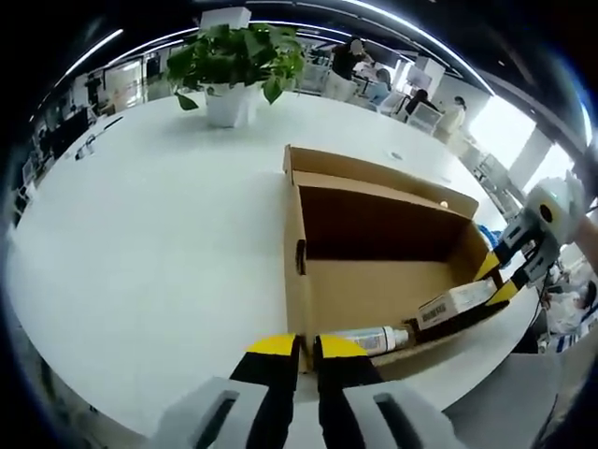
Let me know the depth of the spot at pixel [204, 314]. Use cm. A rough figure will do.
17
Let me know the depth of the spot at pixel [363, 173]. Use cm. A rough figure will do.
33
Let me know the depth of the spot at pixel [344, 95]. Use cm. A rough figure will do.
214
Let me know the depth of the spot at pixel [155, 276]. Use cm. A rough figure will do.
18
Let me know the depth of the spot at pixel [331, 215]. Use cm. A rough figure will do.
20
